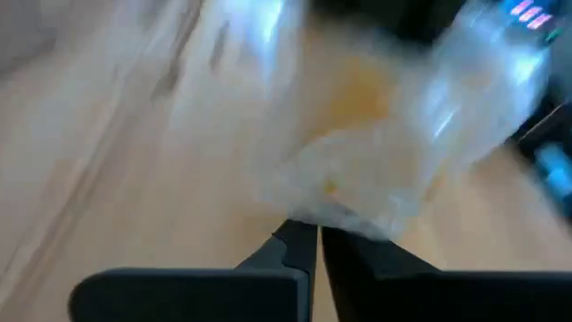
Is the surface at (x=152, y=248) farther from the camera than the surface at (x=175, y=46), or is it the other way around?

My answer is the surface at (x=175, y=46).

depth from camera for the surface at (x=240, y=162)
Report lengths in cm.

The surface at (x=240, y=162) sits about 19.5 centimetres away.

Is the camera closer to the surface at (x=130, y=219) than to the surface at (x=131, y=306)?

no

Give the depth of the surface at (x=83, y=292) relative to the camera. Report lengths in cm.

About 3.8 centimetres from the camera.

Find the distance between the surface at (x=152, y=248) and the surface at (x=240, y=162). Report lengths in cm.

About 7.4 centimetres.

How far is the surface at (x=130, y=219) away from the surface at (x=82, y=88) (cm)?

13.1 centimetres or so.

